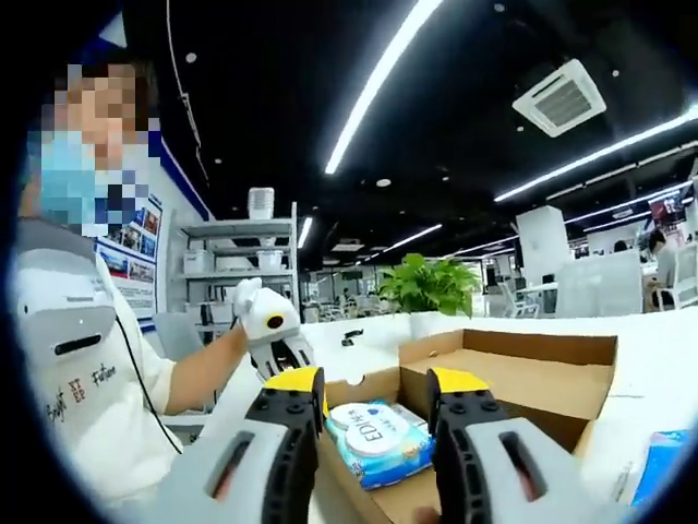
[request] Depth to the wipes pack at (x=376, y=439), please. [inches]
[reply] Close to 7.2 in.
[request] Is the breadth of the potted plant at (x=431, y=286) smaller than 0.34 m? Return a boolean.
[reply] true
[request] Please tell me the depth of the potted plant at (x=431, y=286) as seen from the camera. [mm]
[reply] I'd estimate 735 mm.
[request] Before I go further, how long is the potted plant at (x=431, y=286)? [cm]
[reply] Roughly 34.8 cm.
